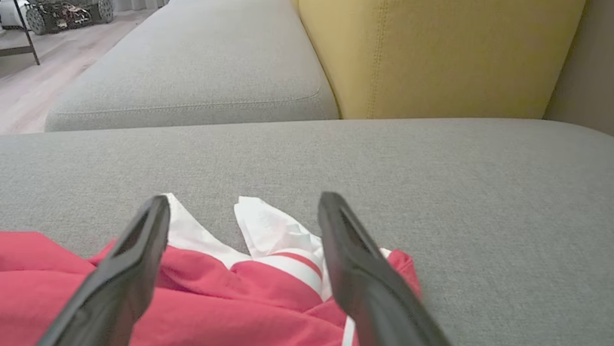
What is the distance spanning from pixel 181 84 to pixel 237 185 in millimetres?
402

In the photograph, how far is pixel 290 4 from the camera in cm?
133.7

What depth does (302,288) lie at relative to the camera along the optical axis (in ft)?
0.68

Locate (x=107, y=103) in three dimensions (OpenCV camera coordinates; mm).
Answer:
(-363, -127, 628)

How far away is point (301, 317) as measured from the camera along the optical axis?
0.19 meters

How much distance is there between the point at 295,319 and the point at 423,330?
0.12m

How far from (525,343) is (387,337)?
0.694 ft

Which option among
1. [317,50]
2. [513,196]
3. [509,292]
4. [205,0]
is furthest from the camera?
[205,0]

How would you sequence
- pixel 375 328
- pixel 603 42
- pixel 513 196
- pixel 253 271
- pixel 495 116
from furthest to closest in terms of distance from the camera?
pixel 495 116
pixel 603 42
pixel 513 196
pixel 253 271
pixel 375 328

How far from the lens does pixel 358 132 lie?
457 mm

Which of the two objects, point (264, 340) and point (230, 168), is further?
point (230, 168)

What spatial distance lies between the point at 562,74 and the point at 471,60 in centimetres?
15.9

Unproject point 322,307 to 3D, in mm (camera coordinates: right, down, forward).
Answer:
(8, 71, 200)

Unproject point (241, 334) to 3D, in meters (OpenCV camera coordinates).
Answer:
(-0.032, 0.080, 0.181)

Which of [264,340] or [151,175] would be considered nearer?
[264,340]

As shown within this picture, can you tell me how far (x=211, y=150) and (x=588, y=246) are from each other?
33.8 cm

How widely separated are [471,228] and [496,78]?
14.96 inches

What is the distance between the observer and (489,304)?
0.26 m

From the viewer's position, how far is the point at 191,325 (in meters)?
0.18

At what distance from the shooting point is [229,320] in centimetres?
18.2

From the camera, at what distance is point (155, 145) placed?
0.42 meters

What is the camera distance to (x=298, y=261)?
215mm
